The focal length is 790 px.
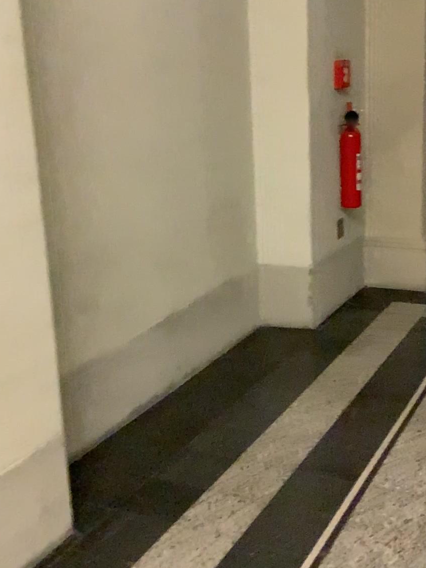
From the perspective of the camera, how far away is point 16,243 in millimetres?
1952

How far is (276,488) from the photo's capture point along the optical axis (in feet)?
7.91

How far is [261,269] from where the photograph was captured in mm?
3806

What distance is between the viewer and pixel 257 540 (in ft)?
7.06

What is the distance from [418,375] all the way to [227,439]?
924 mm

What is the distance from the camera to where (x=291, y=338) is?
3.74 metres

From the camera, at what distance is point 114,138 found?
8.87 ft

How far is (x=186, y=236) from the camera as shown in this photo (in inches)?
127

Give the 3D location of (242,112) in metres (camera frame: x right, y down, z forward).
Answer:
(0.13, -0.78, 3.60)

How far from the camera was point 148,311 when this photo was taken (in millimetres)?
2994

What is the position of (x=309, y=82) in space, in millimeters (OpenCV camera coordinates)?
(440, -917, 3557)

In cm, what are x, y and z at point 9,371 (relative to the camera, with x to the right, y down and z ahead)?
(-49, 21, 197)

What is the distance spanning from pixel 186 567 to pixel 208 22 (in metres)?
2.14

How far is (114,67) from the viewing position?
2666 mm

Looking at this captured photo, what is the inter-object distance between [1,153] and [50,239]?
2.08ft
